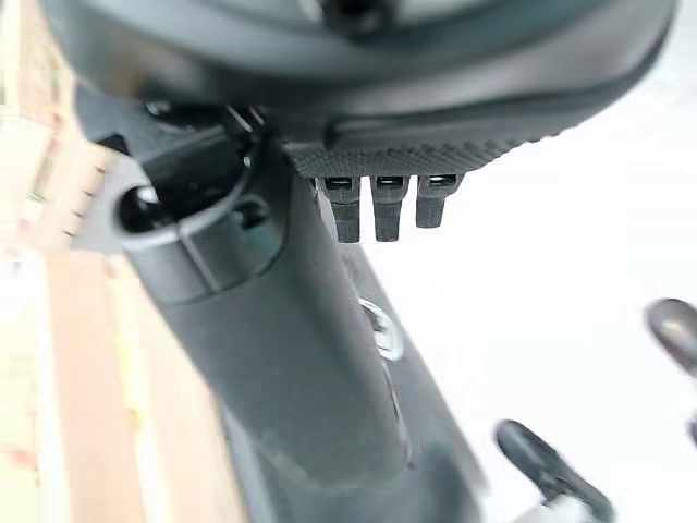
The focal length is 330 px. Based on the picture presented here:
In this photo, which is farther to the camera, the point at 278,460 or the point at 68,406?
the point at 68,406

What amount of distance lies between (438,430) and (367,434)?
1.909 feet

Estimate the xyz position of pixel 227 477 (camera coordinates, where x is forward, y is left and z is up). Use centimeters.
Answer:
(32.7, 11.9, -20.6)

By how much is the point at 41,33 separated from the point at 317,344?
0.920 metres

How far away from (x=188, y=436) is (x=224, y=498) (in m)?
0.068

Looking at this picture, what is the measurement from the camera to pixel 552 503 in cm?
48.7

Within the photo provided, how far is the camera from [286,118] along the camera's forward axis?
5.5 cm

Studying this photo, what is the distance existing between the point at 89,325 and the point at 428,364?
1.714 ft

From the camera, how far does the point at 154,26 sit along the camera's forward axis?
40 millimetres

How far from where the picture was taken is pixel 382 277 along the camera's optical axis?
692 mm

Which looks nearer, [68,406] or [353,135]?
[353,135]

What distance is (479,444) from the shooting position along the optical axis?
56.3cm

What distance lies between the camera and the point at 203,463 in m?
0.320

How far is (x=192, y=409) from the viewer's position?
34.3cm

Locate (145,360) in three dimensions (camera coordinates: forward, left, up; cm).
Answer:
(34.2, 20.9, -9.3)

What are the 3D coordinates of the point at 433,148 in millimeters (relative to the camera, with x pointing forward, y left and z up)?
(71, -19, 27)

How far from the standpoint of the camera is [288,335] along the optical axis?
0.063 m

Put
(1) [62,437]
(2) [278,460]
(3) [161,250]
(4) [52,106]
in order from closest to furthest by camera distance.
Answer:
(3) [161,250] → (2) [278,460] → (1) [62,437] → (4) [52,106]

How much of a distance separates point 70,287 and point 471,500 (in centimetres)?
63.7

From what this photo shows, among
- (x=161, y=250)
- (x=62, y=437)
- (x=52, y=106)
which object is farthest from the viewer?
(x=52, y=106)

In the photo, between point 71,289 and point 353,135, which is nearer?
point 353,135

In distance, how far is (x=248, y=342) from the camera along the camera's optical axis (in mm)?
61

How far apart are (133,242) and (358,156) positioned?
0.051 m
